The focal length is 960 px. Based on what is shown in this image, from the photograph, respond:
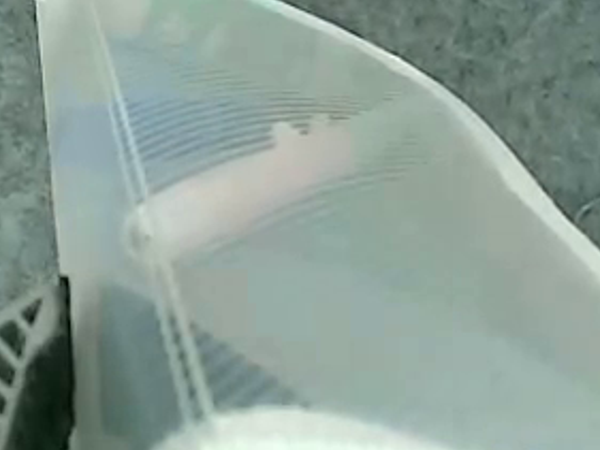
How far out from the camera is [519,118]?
30.3cm

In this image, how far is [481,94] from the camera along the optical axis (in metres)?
0.299

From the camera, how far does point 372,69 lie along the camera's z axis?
0.942 feet

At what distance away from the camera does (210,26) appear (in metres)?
0.269

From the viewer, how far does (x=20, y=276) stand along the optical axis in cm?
25.5

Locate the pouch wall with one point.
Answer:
(353,225)

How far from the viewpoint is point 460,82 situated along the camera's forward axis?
0.971ft

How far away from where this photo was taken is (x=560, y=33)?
1.002 ft

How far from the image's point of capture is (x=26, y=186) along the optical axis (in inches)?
9.99
